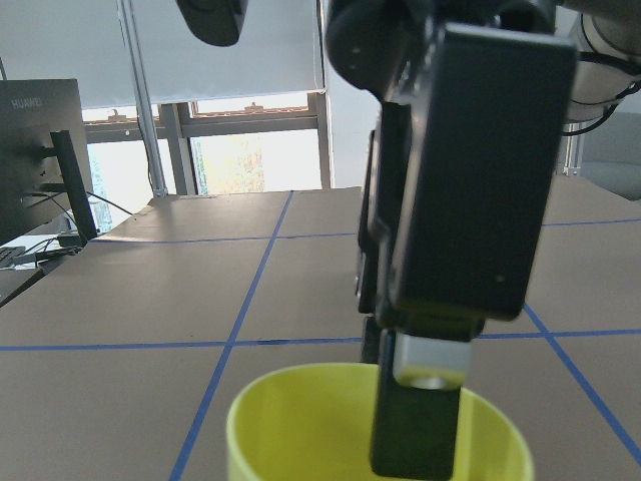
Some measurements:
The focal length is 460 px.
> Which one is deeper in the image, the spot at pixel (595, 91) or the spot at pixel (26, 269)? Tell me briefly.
My answer is the spot at pixel (26, 269).
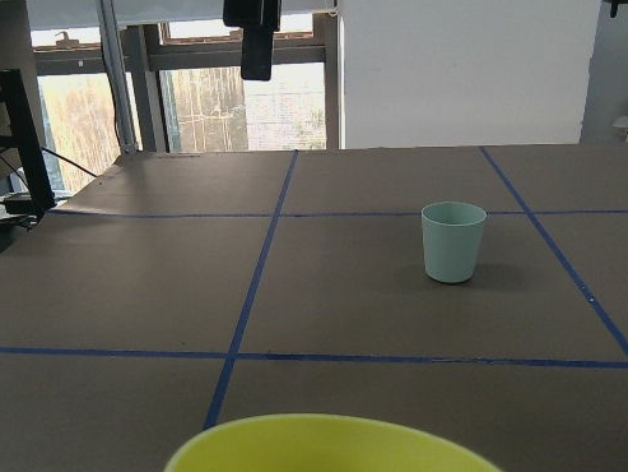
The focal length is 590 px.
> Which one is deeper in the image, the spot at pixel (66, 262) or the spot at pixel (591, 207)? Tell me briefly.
My answer is the spot at pixel (591, 207).
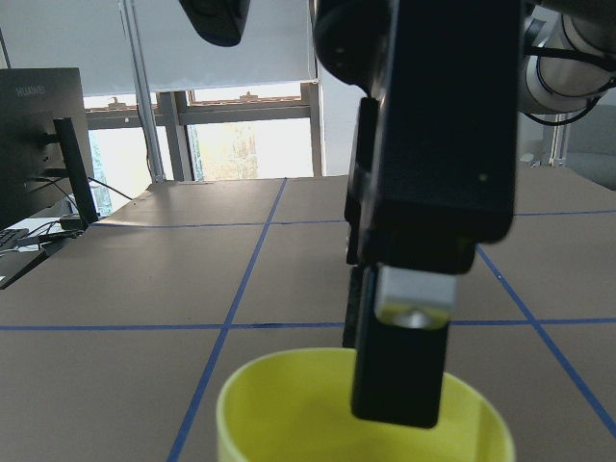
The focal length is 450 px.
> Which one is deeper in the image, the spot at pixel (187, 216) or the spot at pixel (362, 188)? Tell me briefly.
My answer is the spot at pixel (187, 216).
